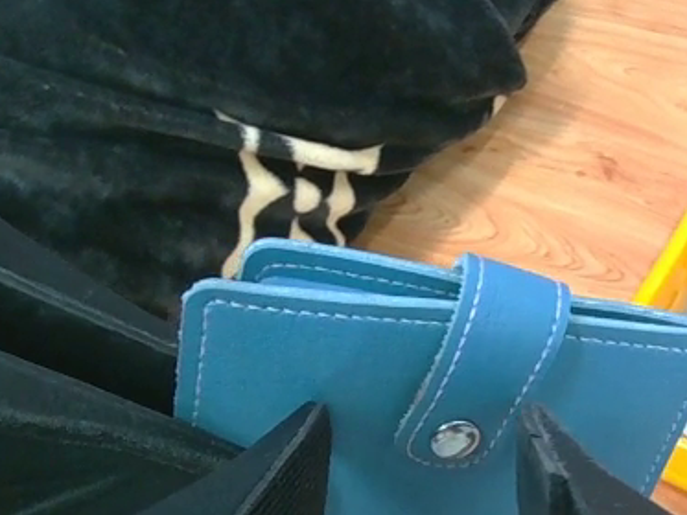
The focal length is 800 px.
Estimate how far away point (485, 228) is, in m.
0.585
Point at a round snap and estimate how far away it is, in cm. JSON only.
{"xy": [454, 442], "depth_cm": 15.5}
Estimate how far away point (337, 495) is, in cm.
16.2
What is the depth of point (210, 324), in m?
0.135
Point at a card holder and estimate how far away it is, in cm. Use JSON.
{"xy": [426, 346], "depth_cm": 14.5}
